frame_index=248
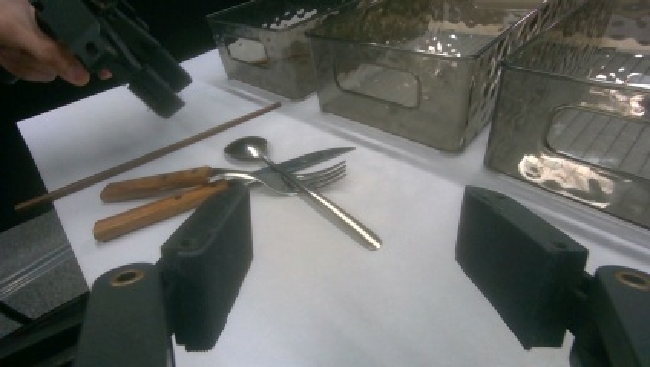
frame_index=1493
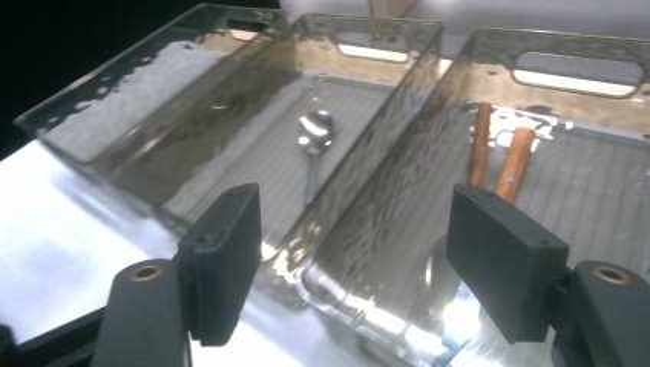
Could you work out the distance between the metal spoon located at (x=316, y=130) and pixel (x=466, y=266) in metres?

Approx. 0.237 metres.

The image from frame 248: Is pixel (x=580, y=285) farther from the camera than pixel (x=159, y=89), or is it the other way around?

Pixel (x=159, y=89).

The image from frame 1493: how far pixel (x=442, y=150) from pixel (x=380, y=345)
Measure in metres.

Approx. 0.201 metres.

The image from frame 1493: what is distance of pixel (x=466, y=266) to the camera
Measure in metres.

Approx. 0.092 metres.

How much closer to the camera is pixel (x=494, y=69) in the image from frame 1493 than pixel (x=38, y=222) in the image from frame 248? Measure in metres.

1.008 metres.

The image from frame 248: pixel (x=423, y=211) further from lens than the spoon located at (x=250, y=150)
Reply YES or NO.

NO.

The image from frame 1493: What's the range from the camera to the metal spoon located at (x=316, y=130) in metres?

Approx. 0.313 metres.

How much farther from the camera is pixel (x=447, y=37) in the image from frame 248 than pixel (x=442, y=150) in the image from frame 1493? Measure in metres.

0.154 metres.

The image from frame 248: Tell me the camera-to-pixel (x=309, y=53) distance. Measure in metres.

Approx. 0.341 metres.

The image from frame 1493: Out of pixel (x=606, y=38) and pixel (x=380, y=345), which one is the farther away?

Pixel (x=606, y=38).

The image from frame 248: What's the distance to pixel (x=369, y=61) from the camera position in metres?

Approx. 0.257 metres.

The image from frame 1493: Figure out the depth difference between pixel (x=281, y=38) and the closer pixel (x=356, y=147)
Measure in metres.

Approx. 0.136 metres.

